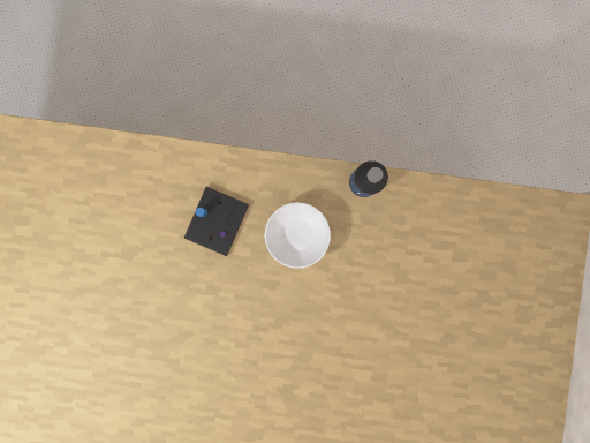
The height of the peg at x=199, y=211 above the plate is 1.6 inches.
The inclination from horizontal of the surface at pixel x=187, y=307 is 0 deg.
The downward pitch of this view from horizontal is 89 deg.
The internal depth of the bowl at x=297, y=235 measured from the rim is 1.7 inches.
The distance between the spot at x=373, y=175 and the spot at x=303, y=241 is 10.0 inches.
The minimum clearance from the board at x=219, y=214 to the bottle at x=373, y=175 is 9.4 inches.
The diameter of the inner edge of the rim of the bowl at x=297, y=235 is 5.5 inches.
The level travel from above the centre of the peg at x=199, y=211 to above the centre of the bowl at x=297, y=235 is 8.8 inches.
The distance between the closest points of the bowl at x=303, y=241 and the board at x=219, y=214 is 2.7 inches.
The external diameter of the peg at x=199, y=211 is 0.8 inches.
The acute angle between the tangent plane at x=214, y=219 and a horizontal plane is 0 deg.
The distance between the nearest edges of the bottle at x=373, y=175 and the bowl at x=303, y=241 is 3.6 inches.
